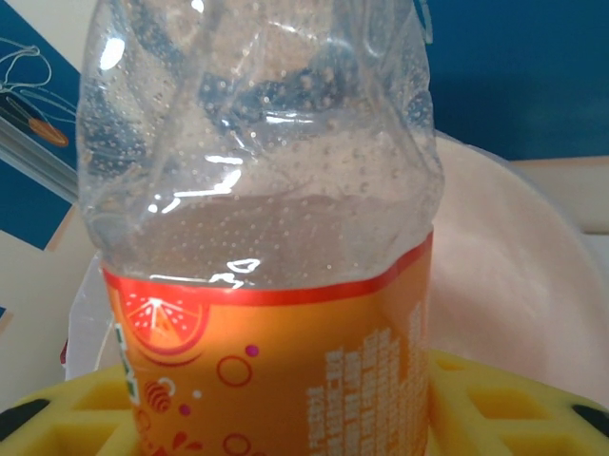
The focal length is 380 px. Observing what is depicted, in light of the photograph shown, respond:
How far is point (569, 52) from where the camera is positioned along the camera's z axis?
0.864 feet

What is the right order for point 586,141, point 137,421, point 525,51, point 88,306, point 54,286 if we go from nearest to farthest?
point 137,421
point 88,306
point 525,51
point 586,141
point 54,286

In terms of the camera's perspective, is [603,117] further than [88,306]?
Yes

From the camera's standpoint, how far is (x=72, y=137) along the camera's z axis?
0.56 metres

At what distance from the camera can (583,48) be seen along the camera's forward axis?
0.26 m

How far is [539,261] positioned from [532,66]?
18.4cm

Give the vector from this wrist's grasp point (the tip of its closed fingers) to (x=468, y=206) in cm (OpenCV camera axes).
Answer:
(9.9, -4.7, 13.0)

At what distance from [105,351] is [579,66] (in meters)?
0.38

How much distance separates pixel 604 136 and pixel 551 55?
0.331 feet

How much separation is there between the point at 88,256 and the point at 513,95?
750 millimetres

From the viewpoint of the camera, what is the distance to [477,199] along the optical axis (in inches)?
8.21

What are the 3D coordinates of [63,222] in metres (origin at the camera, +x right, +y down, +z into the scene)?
(-0.445, -0.010, 0.689)

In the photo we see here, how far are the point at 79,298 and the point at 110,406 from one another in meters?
0.20

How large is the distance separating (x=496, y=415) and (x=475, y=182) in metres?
0.15

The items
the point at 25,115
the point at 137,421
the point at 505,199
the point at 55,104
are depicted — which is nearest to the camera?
the point at 137,421

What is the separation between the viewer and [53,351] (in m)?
0.67

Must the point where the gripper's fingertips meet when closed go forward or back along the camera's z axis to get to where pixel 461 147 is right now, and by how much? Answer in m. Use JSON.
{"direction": "forward", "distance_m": 0.104}

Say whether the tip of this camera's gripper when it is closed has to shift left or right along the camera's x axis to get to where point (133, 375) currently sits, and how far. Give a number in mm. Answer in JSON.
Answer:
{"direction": "left", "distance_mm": 25}

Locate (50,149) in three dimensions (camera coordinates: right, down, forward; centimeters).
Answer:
(-42.3, -13.2, 62.2)

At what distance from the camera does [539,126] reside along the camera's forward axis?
12.79 inches

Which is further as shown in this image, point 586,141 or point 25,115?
point 25,115

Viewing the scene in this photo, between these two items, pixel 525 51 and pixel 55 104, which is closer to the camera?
pixel 525 51

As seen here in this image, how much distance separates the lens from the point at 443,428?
0.07m

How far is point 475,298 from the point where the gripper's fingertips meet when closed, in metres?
0.25

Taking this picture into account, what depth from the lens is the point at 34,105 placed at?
51.3 cm

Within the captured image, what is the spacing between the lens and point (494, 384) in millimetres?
70

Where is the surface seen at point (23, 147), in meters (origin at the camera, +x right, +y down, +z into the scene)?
(-0.458, -0.132, 0.607)
